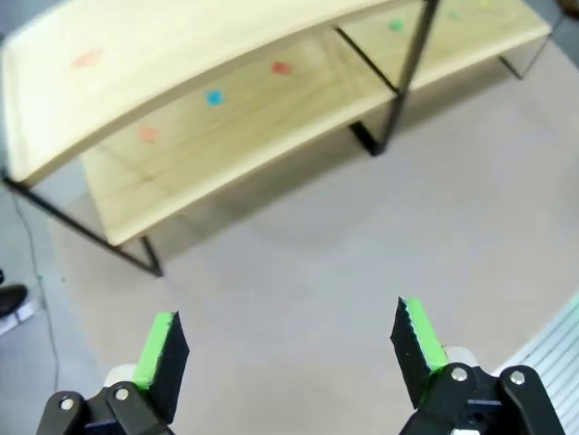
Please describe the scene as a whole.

A light wooden unit with two levels and a dark frame stands on a pale floor, with small coloured marks or pieces on its surfaces. Two dark gripper jaws with bright green parts extend into view from the bottom edge. A cable runs along the floor on the left, and a ridged, light-coloured surface is visible at the lower right.

For pixel (240, 300) and pixel (24, 170), whose distance to the camera is larger? Return JSON.

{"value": "pixel (240, 300)"}

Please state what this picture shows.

The picture shows a gripper's two open jaws above a pale floor, facing a wooden piece of furniture with shelves and a dark frame.

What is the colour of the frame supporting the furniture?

Black.

Depth of pixel (304, 418) from the viewer? (Unit: cm) Return JSON.

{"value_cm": 48.7}

Estimate how far from the lens the shelves at (161, 58) is. (Unit: cm) Return JSON.

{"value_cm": 26.1}

Which one is more in the foreground, pixel (562, 192) or pixel (0, 259)? Return JSON.

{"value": "pixel (562, 192)"}

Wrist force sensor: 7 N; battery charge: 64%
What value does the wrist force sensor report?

7 N.

